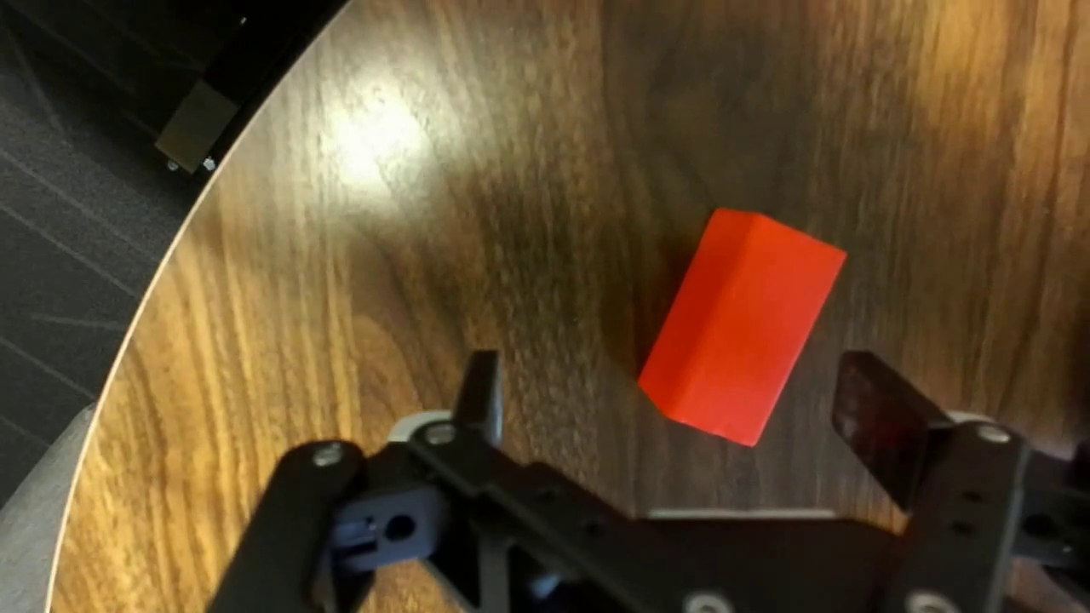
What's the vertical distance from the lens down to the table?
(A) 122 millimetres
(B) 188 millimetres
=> (B) 188 millimetres
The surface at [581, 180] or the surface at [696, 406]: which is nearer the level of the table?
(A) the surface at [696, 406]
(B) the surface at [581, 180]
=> (B) the surface at [581, 180]
